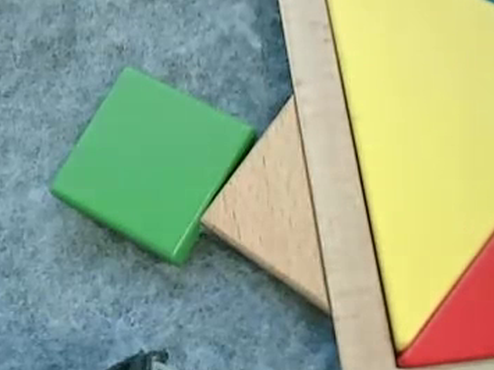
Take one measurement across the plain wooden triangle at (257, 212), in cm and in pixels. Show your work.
Actual size ~ 2.4 cm
Edges: (202, 222), (310, 204)
Size in the image = sqrt((310 - 202)**2 + (222 - 204)**2) = 109 px
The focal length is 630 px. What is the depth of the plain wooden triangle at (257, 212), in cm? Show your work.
Distance = focal length * actual size / size in the image = 630 * 2.4 / 109 = 13.9 cm
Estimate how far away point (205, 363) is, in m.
0.145
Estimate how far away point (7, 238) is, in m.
0.164
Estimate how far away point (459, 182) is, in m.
0.126
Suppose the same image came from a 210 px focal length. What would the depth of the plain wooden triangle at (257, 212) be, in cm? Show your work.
Distance = focal length * actual size / size in the image = 210 * 2.4 / 109 = 4.6 cm
